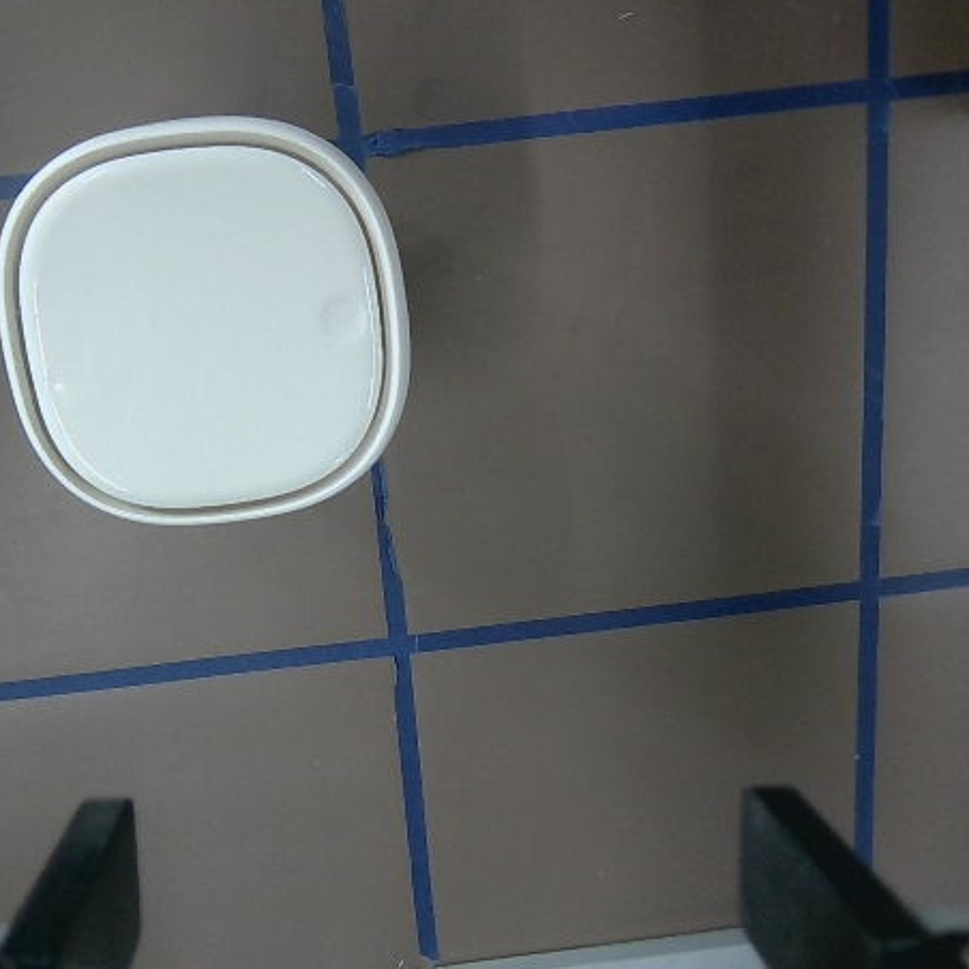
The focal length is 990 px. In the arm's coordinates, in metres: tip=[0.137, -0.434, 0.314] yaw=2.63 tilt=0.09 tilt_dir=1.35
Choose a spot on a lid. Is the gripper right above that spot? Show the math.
Lid: at (204, 305)
Going straight down, the gripper lands at: (368, 460)
Gap right in the image ≈ -0.057 m
Gap up in the image ≈ 0.078 m
Image right, in the arm's axes = (cos(yaw), sin(yaw)) = (cos(2.63), sin(2.63)) = (-0.872, 0.490)
Image up, in the arm's axes = (-sin(yaw), cos(yaw)) = (-0.490, -0.872)
Move = gap right · image right + gap up · image up = -0.057 · (-0.872, 0.490) + 0.078 · (-0.490, -0.872) = (0.011, -0.096) m
Goal = tip + move = (0.137, -0.434) + (0.011, -0.096) = (0.148, -0.530) m
Length of the move = √(0.011² + (-0.096)²) = 0.097 m
Lined up (within 0.02 m)? 0.097 ≥ 0.02, so no
